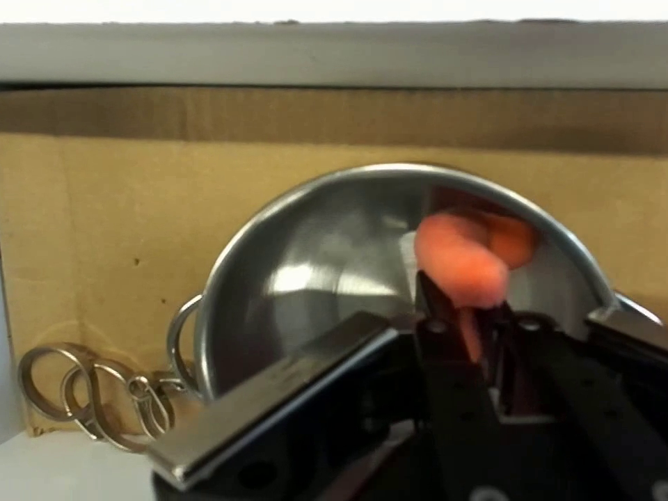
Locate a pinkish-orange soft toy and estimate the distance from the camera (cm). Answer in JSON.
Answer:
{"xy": [453, 255], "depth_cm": 15.3}

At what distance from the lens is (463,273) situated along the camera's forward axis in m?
0.148

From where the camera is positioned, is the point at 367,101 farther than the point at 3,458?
No

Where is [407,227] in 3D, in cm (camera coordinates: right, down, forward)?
(2.6, -0.8, 18.0)

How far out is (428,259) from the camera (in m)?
0.161

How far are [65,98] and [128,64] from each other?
51mm

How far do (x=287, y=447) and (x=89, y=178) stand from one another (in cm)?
15.8

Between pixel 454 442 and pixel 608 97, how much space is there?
14.1cm

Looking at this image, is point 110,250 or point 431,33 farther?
point 110,250

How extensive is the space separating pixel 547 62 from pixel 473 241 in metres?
0.056

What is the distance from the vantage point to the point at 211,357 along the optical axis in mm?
171

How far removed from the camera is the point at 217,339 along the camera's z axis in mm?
173

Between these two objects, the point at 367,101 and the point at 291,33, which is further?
the point at 367,101

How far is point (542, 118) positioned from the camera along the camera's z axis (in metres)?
0.173

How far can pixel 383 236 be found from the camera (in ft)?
0.596

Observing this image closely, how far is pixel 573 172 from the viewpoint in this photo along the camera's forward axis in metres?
0.174

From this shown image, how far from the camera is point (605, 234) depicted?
0.581ft

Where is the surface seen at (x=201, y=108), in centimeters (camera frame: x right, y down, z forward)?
(-5.0, -5.4, 19.9)

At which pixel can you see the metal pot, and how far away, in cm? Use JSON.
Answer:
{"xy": [335, 230], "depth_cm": 18.1}
